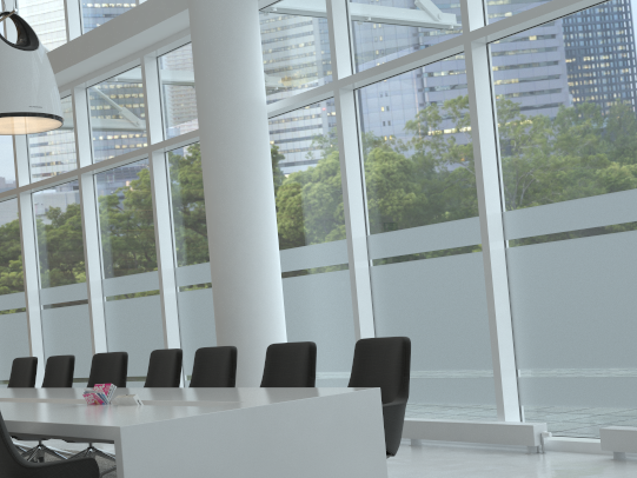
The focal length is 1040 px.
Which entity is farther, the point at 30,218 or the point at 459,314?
the point at 30,218

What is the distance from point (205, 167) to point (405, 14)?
2.29 m

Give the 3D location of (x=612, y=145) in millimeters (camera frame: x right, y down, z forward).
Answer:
(2034, -643, 7357)

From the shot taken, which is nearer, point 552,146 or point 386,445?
point 386,445

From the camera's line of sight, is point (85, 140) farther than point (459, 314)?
Yes

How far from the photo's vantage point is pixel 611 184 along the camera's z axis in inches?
290

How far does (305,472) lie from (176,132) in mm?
7359

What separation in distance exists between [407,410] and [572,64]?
3.24m

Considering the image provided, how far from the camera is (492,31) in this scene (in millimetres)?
7988

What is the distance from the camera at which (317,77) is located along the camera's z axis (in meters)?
9.88

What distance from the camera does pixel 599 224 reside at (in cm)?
745

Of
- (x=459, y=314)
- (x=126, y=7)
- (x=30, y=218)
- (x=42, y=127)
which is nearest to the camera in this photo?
(x=459, y=314)

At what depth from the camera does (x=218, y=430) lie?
4.58 metres

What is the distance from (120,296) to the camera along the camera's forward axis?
1263 centimetres

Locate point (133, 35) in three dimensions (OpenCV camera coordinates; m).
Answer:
(-1.99, -2.18, 11.30)

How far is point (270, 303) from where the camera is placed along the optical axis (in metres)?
9.54

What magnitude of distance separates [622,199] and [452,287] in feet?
5.78

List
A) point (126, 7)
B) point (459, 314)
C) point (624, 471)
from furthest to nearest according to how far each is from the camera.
point (126, 7) > point (459, 314) > point (624, 471)

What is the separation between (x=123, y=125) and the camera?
41.0 feet

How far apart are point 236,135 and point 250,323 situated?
5.62ft

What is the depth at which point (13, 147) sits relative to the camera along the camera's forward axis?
46.4ft

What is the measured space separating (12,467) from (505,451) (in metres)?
4.52

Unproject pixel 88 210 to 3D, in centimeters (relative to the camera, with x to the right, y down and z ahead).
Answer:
(-286, -36, 1295)
